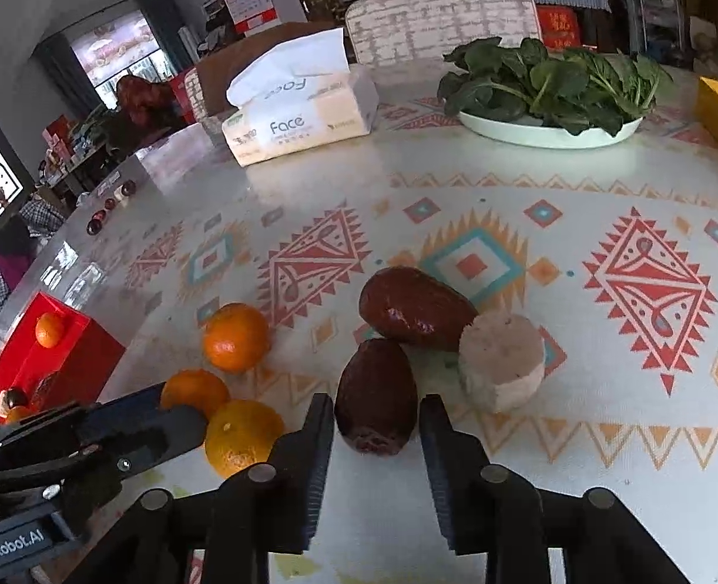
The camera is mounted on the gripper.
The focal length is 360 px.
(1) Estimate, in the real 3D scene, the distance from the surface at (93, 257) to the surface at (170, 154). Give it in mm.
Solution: approx. 283 mm
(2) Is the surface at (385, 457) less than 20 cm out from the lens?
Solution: yes
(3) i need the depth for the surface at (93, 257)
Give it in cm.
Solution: approx. 38 cm
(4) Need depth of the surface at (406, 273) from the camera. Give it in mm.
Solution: approx. 145 mm
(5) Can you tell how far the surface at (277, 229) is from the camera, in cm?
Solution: approx. 24 cm
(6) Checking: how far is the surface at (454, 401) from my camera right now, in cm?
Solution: approx. 13 cm
